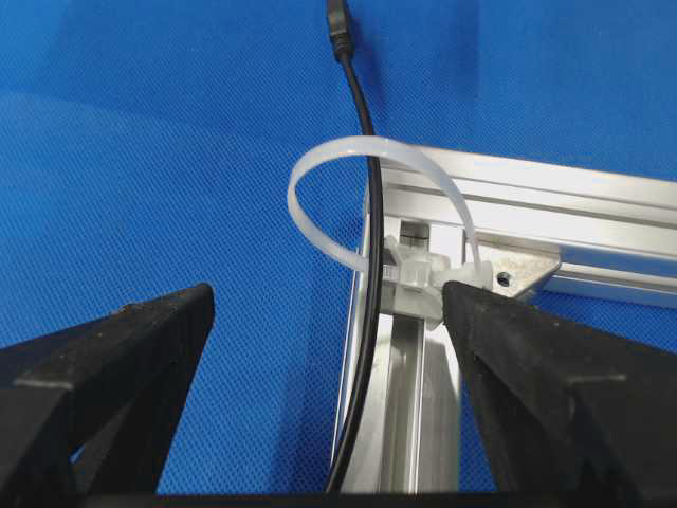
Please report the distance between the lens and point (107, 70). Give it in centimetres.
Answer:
23.5 centimeters
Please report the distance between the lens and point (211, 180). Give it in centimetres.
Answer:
21.6 centimeters
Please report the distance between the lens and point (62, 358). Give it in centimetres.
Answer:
10.1 centimeters
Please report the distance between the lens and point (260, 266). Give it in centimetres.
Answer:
20.3 centimeters
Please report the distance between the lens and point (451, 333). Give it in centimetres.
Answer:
15.0 centimeters
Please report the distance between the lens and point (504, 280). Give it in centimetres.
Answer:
18.5 centimeters
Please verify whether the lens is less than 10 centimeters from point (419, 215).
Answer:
no
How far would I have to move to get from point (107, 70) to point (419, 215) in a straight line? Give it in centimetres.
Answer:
12.5 centimeters
